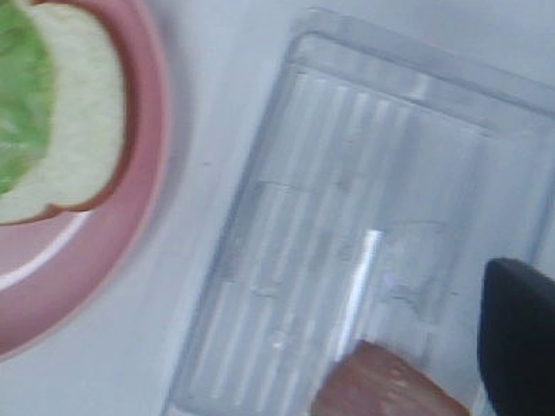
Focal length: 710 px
<question>Which one is less deep in the scene, the surface at [538, 296] or the surface at [328, 341]?
A: the surface at [328, 341]
B: the surface at [538, 296]</question>
<answer>B</answer>
<question>How far into the scene is the surface at [325, 217], counting from the camera?
A: 35.0 centimeters
B: 52.1 centimeters</question>
<answer>A</answer>
<question>How far is the surface at [422, 127] from me, looking through this camera?
A: 21.4 centimeters
B: 35.5 centimeters</question>
<answer>B</answer>
<question>Range to the surface at [305, 118]?
A: 34.4 centimeters
B: 62.2 centimeters
C: 19.1 centimeters</question>
<answer>A</answer>
<question>distance camera the surface at [366, 70]
A: 19.0 centimeters
B: 63.1 centimeters
C: 34.6 centimeters</question>
<answer>C</answer>
<question>Distance, the surface at [325, 217] to the surface at [538, 296]?
A: 2.4 centimeters
B: 24.3 centimeters
C: 5.2 centimeters
D: 11.2 centimeters</question>
<answer>B</answer>
<question>What distance separates the surface at [41, 368] from the camera?
A: 7.7 centimeters
B: 33.0 centimeters
C: 15.9 centimeters</question>
<answer>B</answer>
